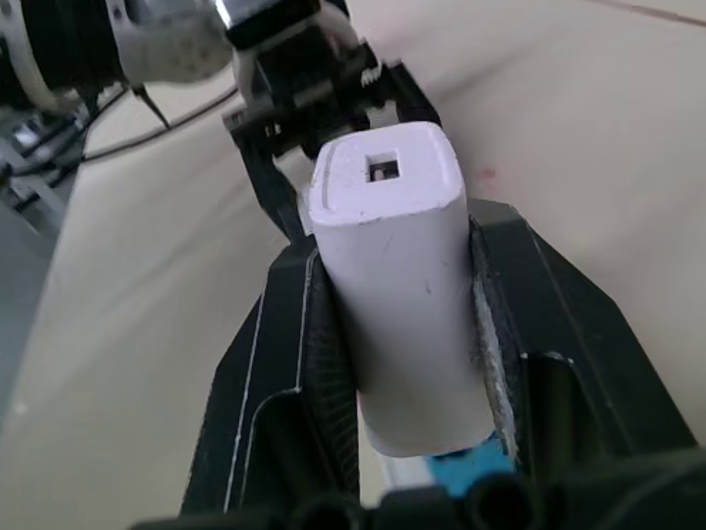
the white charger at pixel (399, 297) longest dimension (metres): 0.054
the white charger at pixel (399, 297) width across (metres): 0.019
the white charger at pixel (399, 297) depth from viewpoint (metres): 0.078
